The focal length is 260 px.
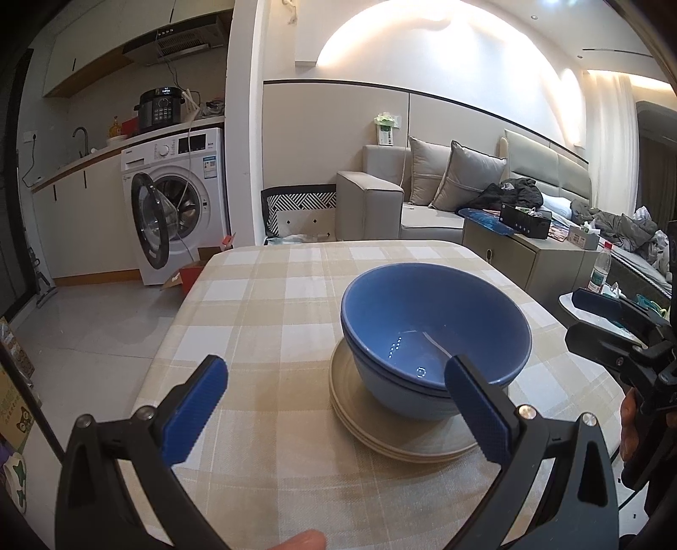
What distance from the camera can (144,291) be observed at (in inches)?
49.36

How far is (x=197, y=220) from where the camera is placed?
46.73 inches

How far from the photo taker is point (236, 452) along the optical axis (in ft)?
0.633

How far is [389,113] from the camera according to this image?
155.0 cm

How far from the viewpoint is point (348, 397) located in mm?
241

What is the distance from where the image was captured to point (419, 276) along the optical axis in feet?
0.893

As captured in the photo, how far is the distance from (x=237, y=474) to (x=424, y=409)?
17.3cm

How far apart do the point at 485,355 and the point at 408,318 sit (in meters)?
0.092

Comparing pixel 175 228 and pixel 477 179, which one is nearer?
pixel 175 228

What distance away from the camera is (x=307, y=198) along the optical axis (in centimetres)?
177.5

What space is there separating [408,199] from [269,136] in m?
1.054

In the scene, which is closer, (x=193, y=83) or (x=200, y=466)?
(x=200, y=466)

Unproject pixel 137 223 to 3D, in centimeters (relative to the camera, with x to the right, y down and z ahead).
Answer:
(-107.3, -31.0, 107.3)

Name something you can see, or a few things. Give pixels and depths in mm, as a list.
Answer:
- worktop (262, 305): 419 mm

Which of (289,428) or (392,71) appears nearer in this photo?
(289,428)

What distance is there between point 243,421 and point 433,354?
21.2 centimetres

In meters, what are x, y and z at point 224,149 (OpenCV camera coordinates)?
(-0.560, -0.653, 1.087)

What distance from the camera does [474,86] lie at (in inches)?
58.67
